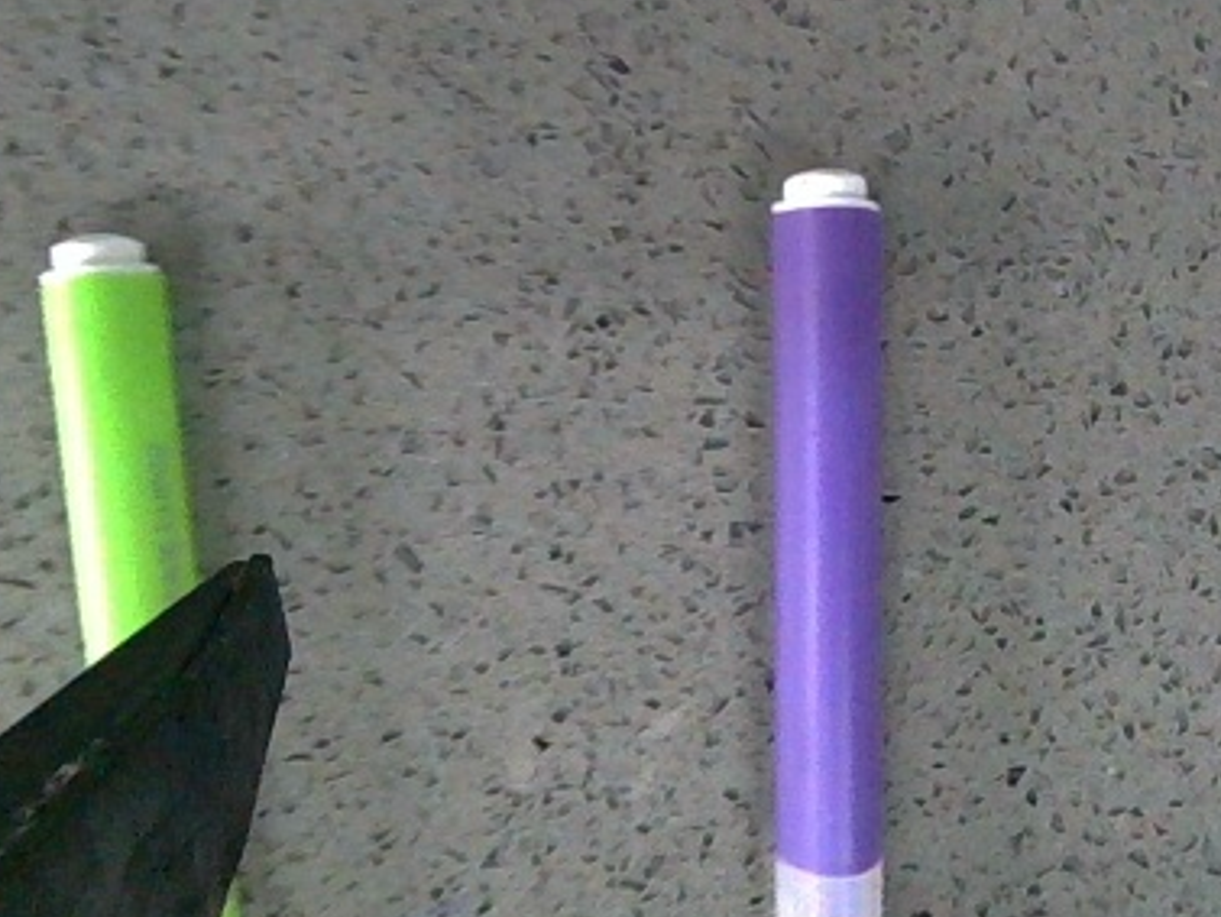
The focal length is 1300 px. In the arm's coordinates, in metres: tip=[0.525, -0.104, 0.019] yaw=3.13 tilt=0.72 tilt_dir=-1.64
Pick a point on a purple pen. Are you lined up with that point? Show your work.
Purple pen: at (833, 581)
Where the gripper would land if it went straight down: (695, 605)
Offset right in the image ≈ 0.018 m
Offset up in the image ≈ 0.004 m
Image right, in the arm's axes = (cos(yaw), sin(yaw)) = (cos(3.13), sin(3.13)) = (-1.000, 0.012)
Image up, in the arm's axes = (-sin(yaw), cos(yaw)) = (-0.012, -1.000)
Move = offset right × image right + offset up × image up = 0.018 × (-1.000, 0.012) + 0.004 × (-0.012, -1.000) = (-0.018, -0.004) m
Target = tip + move = (0.525, -0.104) + (-0.018, -0.004) = (0.507, -0.108) m
Length of the move = √((-0.018)² + (-0.004)²) = 0.018 m
Lined up (within 0.02 m)? 0.018 < 0.02, so yes
